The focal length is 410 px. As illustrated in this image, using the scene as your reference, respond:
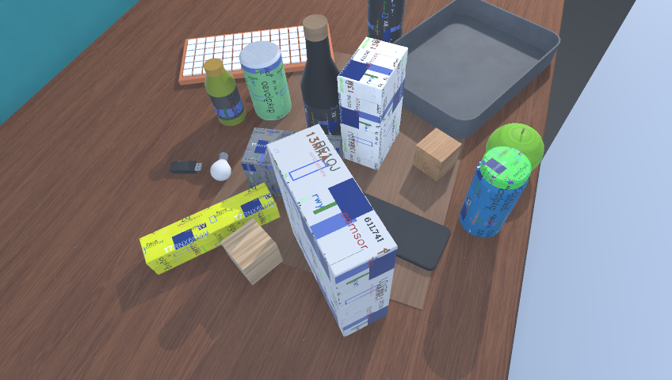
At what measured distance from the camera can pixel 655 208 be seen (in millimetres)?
676

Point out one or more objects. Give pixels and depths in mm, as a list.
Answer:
- bottle [320,77]: 532 mm
- plug [185,167]: 659 mm
- box [335,228]: 364 mm

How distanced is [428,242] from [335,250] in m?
0.246

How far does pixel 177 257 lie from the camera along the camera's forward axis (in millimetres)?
557

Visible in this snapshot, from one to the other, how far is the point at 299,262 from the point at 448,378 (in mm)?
235

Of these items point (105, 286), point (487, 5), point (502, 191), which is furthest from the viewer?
point (487, 5)

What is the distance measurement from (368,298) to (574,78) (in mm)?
1969

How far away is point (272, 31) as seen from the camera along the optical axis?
837mm

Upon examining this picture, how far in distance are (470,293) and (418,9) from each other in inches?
25.07

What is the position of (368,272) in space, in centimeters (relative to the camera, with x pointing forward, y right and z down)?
(36.9, 3.0, 7.5)

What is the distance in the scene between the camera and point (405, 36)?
2.512ft

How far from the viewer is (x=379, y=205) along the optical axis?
59.8 cm

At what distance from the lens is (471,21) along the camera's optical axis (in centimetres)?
84.0

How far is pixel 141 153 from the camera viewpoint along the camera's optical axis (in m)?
0.694

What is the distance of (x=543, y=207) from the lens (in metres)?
1.416

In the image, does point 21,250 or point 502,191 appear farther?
point 21,250

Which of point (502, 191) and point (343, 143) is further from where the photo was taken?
point (343, 143)

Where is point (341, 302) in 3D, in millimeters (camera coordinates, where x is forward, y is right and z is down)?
(396, 5, 109)
